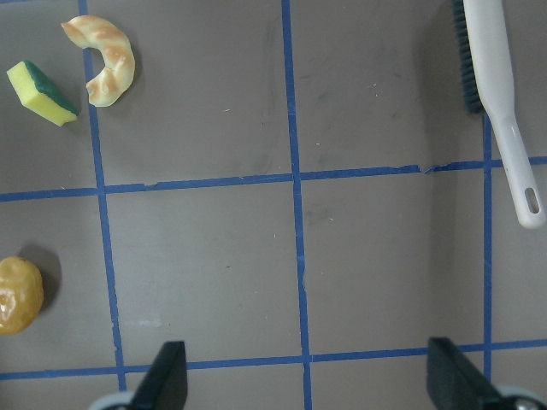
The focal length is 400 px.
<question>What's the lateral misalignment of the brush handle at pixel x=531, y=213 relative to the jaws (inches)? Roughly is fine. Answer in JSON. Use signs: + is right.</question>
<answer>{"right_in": 10}</answer>
